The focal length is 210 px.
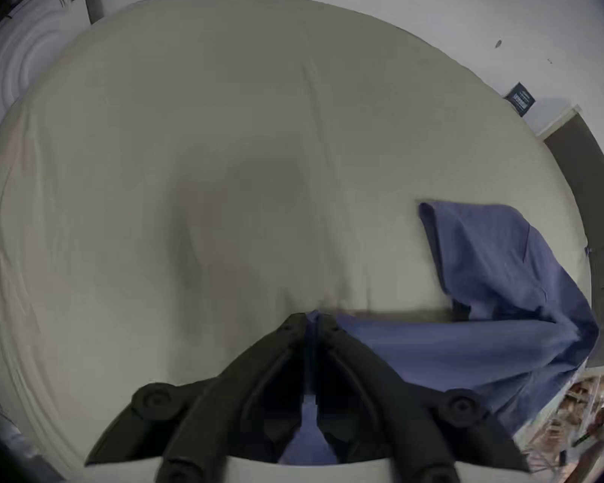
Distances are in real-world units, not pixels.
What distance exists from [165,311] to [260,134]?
13.7 centimetres

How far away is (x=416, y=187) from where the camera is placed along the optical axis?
0.163 metres

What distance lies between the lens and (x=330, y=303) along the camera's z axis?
124 mm

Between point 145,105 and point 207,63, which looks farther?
point 207,63

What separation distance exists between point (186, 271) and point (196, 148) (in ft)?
0.285

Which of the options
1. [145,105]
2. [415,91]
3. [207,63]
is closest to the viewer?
[145,105]

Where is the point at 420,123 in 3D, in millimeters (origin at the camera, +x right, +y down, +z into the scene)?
(136, -134, 194)

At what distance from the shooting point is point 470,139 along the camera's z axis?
218 mm

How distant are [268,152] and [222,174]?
0.037m

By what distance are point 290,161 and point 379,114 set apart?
0.117 metres

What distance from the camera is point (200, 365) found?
102 millimetres

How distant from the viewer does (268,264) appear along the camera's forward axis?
124mm

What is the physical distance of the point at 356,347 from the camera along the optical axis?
0.257 feet

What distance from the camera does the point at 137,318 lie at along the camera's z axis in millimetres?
100

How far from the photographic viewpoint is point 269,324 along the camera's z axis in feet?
0.377

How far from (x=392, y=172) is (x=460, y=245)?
8.5 centimetres

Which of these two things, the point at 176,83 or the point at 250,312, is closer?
the point at 250,312

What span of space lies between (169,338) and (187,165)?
0.112 m

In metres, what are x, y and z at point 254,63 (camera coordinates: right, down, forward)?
(-0.053, -0.187, 0.170)

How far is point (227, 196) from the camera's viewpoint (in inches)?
5.07

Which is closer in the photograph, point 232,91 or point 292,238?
point 292,238

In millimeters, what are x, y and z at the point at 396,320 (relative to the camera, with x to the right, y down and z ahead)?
(62, 54, 127)

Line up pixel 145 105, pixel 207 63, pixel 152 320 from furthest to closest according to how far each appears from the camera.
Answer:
pixel 207 63 → pixel 145 105 → pixel 152 320
